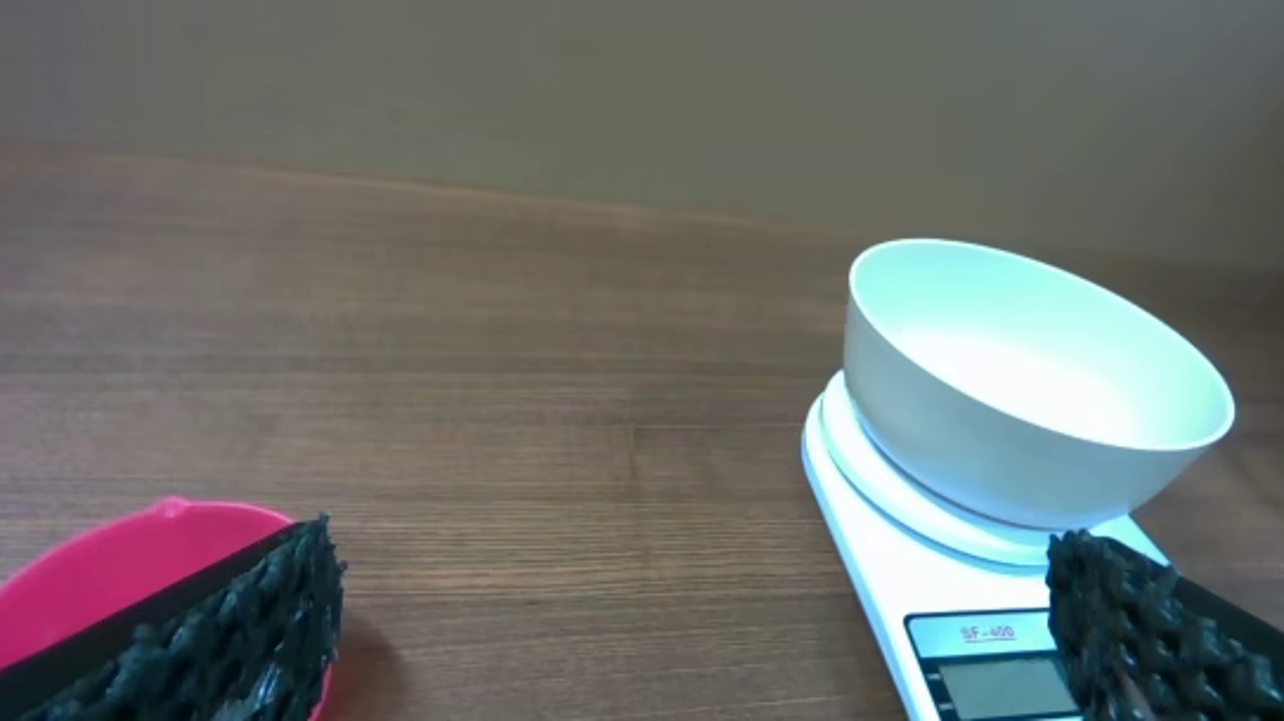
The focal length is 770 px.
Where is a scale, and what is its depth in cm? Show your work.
Position in the image: (944, 566)
Edge pixels: (856, 588), (1007, 524)
Apparent span = sqrt((1007 - 856)^2 + (588 - 524)^2) = 164 px
Physical span: about 6.6 cm
Depth = focal length * physical span / apparent span = 770 * 6.6 / 164 = 31.0 cm
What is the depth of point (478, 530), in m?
0.308
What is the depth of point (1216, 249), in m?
0.779
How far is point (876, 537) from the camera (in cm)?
31.9
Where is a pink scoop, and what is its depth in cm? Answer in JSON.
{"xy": [126, 559], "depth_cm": 22.9}
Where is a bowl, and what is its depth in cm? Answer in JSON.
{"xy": [1020, 388], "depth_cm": 40.0}
